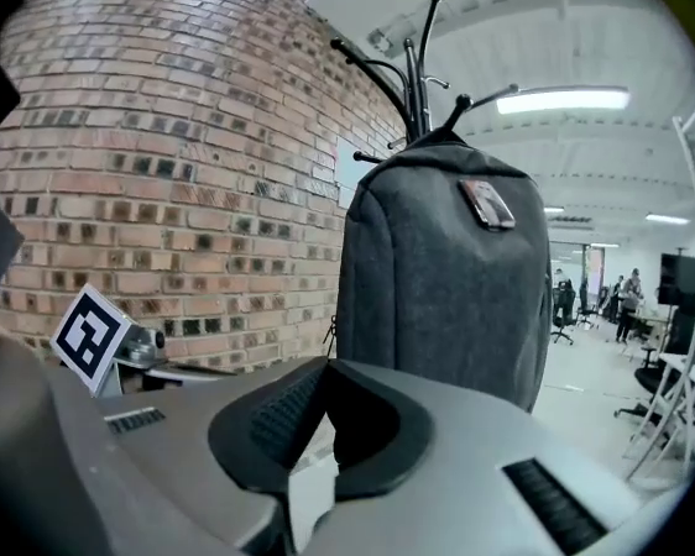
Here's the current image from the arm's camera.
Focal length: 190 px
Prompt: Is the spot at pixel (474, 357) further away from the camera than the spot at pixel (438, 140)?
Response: No

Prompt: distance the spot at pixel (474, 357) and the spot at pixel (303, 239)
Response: 60.2cm

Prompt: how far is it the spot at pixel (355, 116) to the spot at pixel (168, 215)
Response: 88.0cm

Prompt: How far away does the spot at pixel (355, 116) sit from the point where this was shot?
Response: 71.5cm

